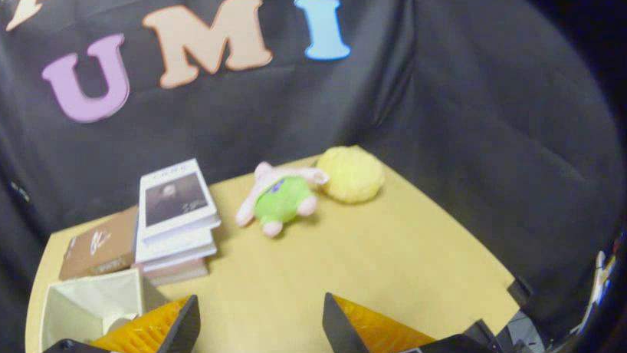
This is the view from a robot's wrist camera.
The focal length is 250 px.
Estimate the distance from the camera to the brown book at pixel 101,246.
roughly 41.1 cm

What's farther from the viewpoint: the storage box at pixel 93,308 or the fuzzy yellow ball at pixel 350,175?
the fuzzy yellow ball

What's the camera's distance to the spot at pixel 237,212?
roughly 58.0 cm

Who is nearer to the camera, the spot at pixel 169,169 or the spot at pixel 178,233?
the spot at pixel 178,233

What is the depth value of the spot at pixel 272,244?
roughly 53.1 cm

